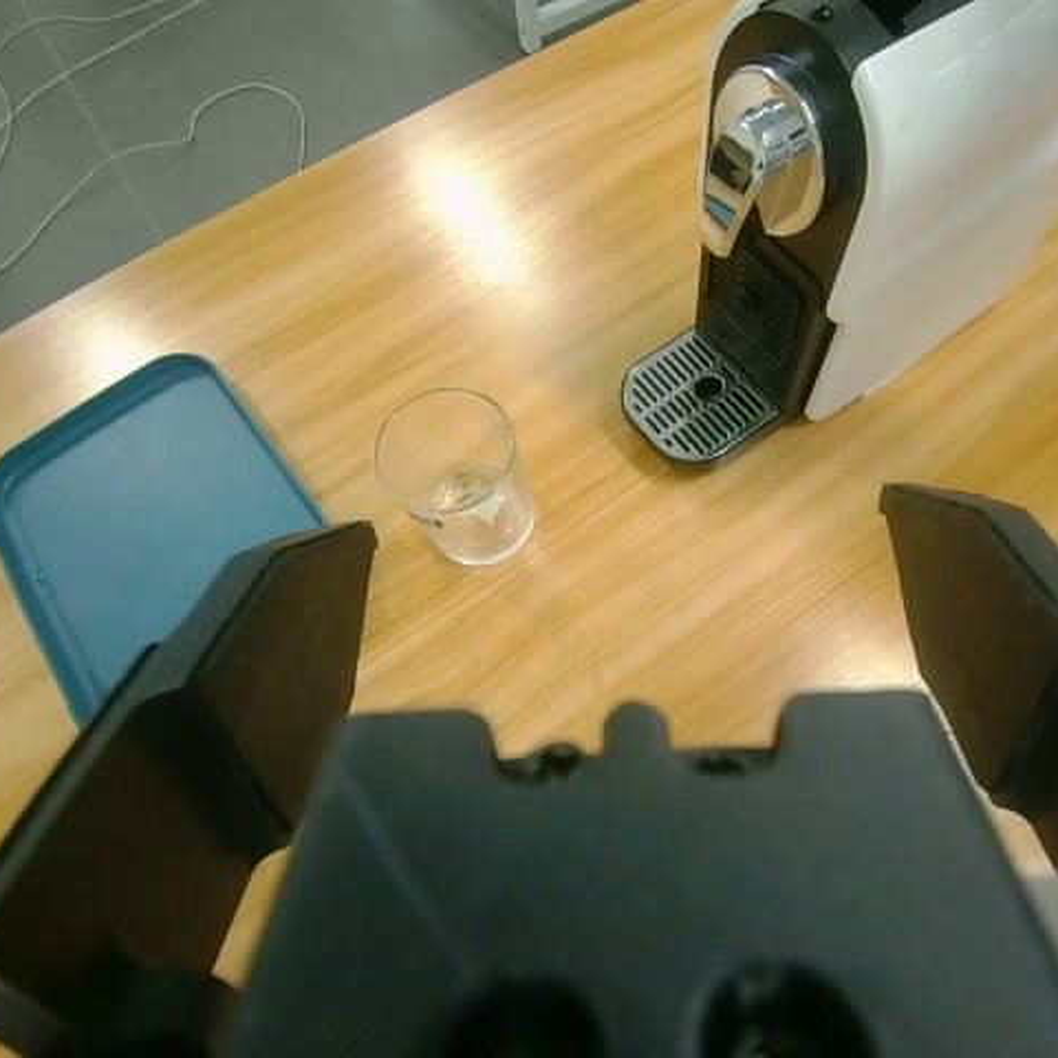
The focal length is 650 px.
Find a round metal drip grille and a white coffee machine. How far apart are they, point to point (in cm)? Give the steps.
Round metal drip grille: pixel (695, 406), depth ~ 40.1 cm
White coffee machine: pixel (895, 148), depth ~ 24.2 cm
Difference across the image ~ 7.9 cm
Depth difference = 40.1 - 24.2 = 15.9 cm
Total distance = sqrt(difference across the image**2 + depth difference**2) = sqrt(7.9**2 + 15.9**2) = 17.8 cm
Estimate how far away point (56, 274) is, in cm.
144.8
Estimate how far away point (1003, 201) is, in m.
0.32
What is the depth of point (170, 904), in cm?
7.1
